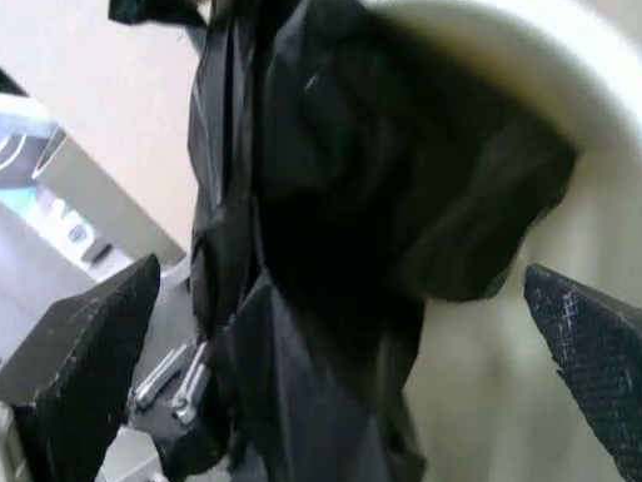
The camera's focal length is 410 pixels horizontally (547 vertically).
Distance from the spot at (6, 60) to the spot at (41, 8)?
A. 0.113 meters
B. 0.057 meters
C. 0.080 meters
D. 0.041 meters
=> A
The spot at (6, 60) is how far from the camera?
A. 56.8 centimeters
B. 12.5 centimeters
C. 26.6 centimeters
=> A
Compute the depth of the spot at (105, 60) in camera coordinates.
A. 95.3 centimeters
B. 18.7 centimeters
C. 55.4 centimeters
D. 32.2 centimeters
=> C
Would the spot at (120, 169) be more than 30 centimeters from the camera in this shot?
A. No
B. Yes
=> B
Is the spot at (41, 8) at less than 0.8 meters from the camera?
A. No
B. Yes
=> B
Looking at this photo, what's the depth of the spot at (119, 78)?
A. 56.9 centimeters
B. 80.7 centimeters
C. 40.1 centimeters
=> A
